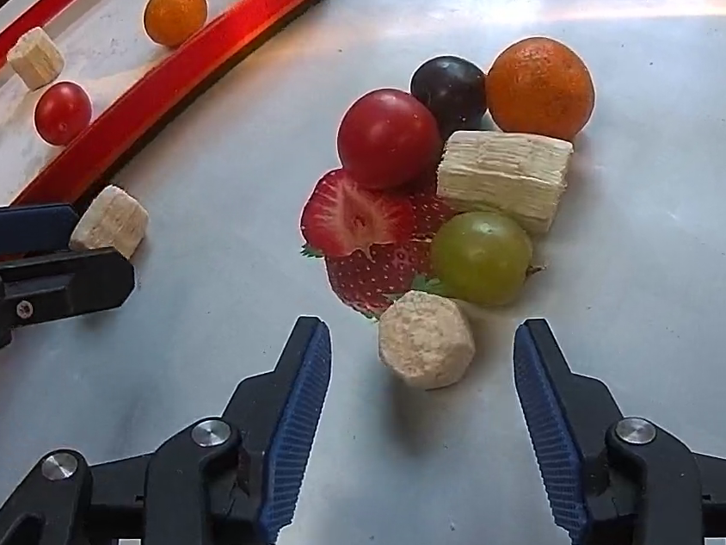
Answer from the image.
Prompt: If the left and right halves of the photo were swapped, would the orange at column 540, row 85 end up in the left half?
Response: Yes.

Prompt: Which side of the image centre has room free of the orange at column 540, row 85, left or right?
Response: Left.

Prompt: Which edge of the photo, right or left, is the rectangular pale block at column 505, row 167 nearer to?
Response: Right.

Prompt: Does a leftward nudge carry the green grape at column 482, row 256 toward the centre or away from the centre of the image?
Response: Toward the centre.

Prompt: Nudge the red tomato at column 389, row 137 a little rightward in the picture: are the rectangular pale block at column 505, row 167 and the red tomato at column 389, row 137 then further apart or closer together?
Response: Closer together.

